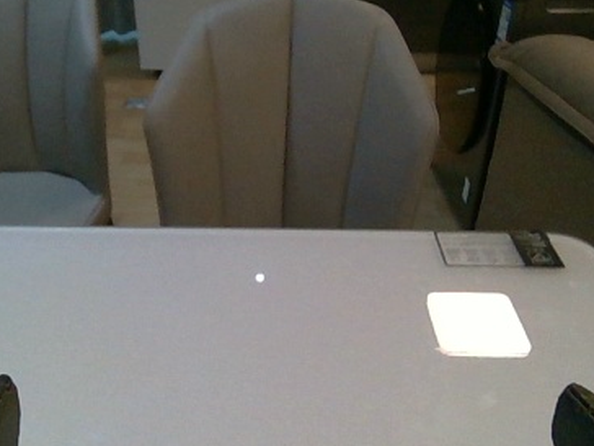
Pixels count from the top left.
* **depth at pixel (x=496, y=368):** 63.5 cm
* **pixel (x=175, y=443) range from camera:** 52.3 cm
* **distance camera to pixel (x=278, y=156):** 106.5 cm
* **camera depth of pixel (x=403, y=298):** 72.3 cm
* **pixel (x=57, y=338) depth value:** 63.2 cm
